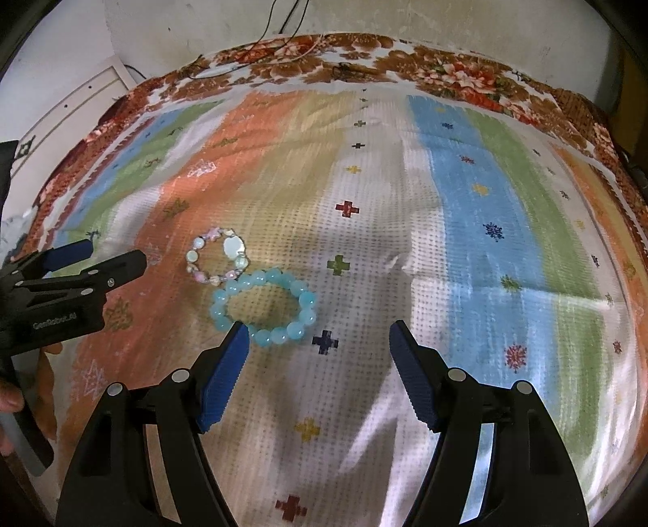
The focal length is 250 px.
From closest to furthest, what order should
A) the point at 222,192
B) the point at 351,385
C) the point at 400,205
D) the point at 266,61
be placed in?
the point at 351,385 → the point at 400,205 → the point at 222,192 → the point at 266,61

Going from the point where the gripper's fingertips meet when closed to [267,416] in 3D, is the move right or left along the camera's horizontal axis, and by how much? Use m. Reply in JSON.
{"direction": "left", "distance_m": 0.035}

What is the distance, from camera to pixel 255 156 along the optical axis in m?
0.278

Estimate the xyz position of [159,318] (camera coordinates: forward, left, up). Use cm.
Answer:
(17.0, 13.4, -4.3)

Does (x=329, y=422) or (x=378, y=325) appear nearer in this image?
(x=329, y=422)

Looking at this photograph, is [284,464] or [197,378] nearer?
[197,378]

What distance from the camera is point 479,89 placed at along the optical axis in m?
0.409

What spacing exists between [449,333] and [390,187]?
144 millimetres

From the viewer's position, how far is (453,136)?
11.50 inches

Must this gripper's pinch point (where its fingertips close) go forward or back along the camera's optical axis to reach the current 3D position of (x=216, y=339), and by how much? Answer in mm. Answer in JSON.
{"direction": "forward", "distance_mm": 30}

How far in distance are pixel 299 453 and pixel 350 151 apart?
0.288 metres

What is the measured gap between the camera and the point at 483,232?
0.625 ft

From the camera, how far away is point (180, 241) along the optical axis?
21.3cm

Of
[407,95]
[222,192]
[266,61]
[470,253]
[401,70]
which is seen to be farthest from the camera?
[266,61]

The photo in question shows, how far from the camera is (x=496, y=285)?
162 millimetres

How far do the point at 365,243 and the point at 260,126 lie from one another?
0.866 feet

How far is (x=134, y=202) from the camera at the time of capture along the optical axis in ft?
0.832

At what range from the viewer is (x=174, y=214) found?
23.6cm

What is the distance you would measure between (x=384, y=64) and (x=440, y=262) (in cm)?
58.8

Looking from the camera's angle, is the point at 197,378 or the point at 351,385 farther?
the point at 351,385

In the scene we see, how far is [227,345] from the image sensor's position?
0.091m

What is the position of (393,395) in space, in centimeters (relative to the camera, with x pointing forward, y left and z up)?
(13.1, -4.2, -7.8)

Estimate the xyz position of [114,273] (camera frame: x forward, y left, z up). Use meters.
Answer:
(0.107, 0.122, -0.005)

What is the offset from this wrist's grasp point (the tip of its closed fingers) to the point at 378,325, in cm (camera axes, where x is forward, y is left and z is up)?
(2.7, -3.5, -0.2)

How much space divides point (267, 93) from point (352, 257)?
1.390ft

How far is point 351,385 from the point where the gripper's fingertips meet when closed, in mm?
40

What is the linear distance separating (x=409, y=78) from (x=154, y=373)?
0.675 meters
